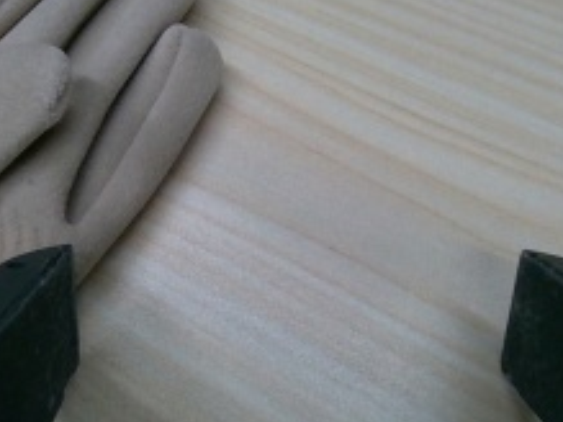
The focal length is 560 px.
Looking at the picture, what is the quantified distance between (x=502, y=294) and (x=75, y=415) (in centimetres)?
8.5

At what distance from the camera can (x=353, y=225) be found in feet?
0.397

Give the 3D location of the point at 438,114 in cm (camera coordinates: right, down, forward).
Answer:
(3.7, -2.3, 13.9)

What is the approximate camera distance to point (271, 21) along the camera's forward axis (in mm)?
152

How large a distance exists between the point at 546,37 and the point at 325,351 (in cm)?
10.6

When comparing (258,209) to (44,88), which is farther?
(258,209)

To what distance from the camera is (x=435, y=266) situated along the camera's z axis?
11.7 centimetres

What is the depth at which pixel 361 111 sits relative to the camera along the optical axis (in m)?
0.138

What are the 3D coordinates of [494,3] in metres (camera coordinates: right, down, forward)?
(0.058, -0.057, 0.161)

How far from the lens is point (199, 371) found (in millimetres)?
102

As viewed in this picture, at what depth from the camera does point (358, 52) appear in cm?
14.8

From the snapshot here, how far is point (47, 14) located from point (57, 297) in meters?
0.076

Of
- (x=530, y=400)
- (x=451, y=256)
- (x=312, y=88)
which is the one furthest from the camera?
(x=312, y=88)

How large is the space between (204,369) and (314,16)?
10.0 centimetres

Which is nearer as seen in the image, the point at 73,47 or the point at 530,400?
the point at 530,400

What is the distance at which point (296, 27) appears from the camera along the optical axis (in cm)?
15.2

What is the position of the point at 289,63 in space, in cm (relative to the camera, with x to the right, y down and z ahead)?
(0.2, -3.8, 14.5)

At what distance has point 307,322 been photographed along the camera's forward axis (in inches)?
4.27

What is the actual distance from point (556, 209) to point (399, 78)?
0.048 m

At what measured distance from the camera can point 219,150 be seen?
12.9 cm

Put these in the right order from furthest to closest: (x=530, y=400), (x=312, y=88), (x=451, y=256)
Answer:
(x=312, y=88), (x=451, y=256), (x=530, y=400)

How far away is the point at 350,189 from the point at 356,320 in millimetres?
31

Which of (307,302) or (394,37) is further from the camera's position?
(394,37)
